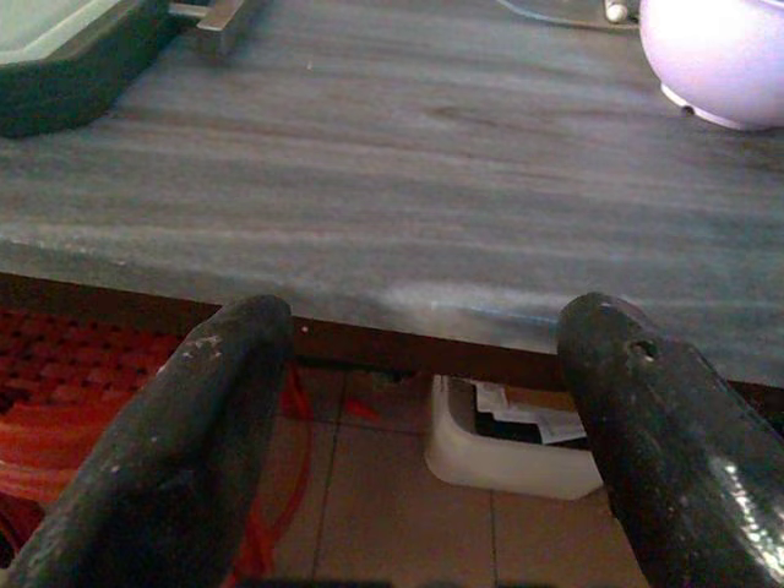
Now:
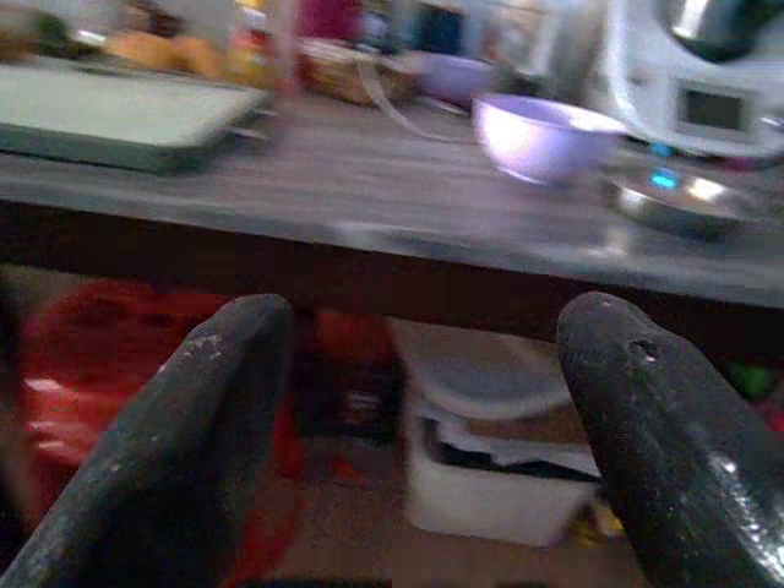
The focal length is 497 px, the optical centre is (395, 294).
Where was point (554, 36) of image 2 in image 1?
out of view
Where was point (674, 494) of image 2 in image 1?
on the gripper
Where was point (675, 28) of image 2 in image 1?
out of view
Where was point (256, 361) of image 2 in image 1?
on the gripper
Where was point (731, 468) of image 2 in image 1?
on the gripper
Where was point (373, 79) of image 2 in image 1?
out of view
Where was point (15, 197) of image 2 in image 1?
out of view
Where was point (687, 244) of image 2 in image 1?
out of view
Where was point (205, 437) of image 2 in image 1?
on the gripper
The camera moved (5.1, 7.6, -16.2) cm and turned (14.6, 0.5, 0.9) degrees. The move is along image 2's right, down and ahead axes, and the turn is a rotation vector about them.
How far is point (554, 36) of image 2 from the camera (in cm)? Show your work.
Match in image 1: out of view, so can't triangulate
Estimated depth ≈ 77.5 cm
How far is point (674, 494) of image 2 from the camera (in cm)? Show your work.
Match in image 1: it moves with the camera, so can't triangulate
Estimated depth ≈ 6.1 cm
